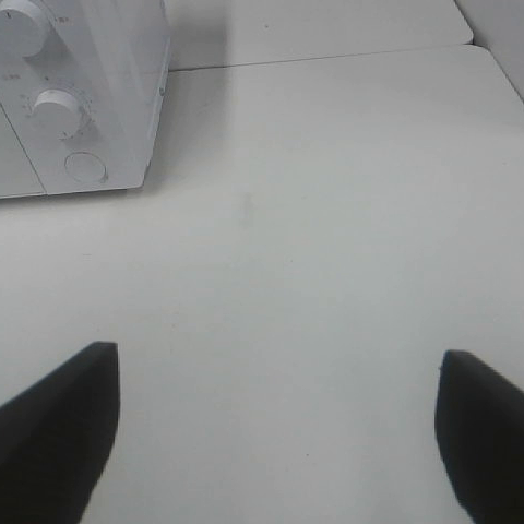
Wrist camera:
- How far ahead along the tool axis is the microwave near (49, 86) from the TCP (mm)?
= 368
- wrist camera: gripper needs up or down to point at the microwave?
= up
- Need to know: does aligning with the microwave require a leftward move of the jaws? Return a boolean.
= true
